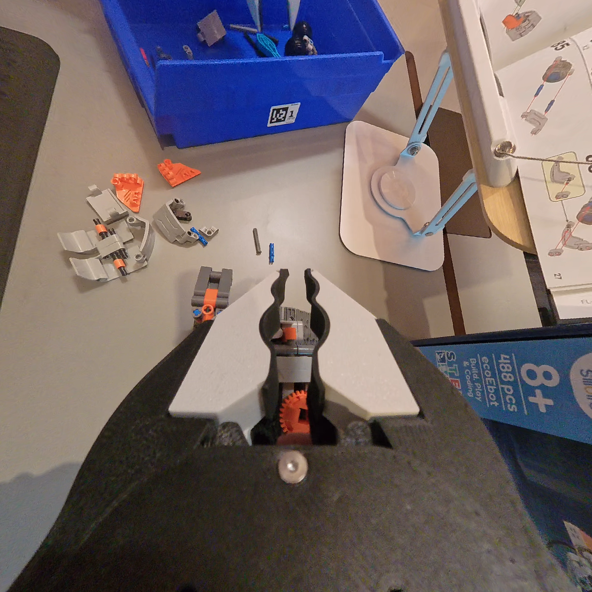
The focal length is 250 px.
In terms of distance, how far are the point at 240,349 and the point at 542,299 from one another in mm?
537

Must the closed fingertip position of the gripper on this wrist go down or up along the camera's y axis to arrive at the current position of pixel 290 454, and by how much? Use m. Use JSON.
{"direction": "down", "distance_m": 0.048}

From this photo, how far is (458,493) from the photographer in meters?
0.046

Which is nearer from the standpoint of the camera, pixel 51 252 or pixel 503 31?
pixel 503 31

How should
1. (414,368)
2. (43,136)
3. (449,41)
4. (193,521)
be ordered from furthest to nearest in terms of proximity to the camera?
(43,136) > (449,41) > (414,368) > (193,521)

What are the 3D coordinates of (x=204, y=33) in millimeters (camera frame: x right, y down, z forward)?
(-122, -351, 331)

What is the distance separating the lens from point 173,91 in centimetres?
22.7

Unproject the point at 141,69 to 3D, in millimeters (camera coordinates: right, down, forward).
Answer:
(-157, -231, 253)

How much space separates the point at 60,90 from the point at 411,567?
0.456 metres

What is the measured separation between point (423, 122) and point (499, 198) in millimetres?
227

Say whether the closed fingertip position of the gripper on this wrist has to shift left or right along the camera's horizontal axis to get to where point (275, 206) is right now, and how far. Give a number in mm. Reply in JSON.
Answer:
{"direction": "left", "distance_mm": 27}

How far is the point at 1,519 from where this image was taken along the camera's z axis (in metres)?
0.189

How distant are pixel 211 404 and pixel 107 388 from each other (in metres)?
0.226

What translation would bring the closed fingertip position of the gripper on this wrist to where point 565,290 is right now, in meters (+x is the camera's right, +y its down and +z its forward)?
(0.170, 0.011, 0.005)

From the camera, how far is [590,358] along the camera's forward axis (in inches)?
5.55

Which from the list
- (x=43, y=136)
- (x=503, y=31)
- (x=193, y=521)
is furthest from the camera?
(x=43, y=136)

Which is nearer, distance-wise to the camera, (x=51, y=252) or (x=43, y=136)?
(x=51, y=252)

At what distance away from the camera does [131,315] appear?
245 mm

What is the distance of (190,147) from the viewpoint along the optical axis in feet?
0.997

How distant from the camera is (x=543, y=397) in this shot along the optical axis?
162mm

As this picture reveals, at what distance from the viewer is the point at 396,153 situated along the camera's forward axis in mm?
391

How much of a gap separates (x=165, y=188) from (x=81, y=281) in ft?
0.428

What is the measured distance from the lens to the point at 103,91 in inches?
11.41

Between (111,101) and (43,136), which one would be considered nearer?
(43,136)

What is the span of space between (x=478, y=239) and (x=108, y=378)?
20.72 inches

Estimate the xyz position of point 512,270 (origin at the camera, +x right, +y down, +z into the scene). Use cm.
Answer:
(35.5, -4.2, 40.7)

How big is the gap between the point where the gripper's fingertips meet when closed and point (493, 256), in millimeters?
407
